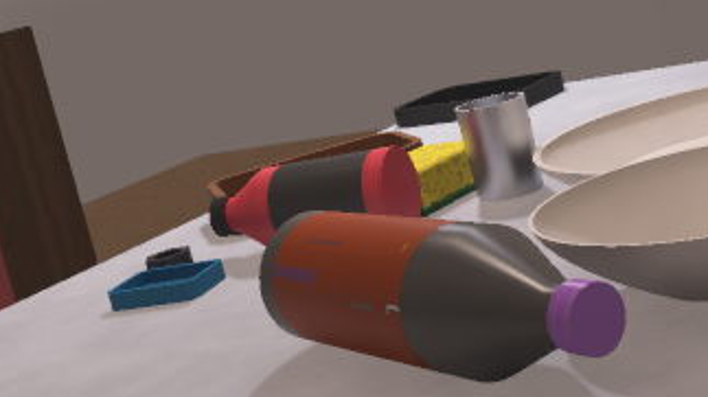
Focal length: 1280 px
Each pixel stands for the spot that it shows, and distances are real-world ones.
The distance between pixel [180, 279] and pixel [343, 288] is 0.328 m.
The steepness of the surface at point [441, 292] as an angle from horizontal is 64 deg.
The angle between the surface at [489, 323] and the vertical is 4 deg.
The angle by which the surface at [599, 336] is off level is 90 deg.
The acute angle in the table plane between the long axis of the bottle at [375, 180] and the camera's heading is 61 deg.
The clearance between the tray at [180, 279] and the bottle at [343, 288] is 0.184 m.
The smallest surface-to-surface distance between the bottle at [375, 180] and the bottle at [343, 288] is 0.151 m.
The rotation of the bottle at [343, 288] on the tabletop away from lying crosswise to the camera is 57 deg.
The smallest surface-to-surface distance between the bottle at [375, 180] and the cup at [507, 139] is 0.041 m.
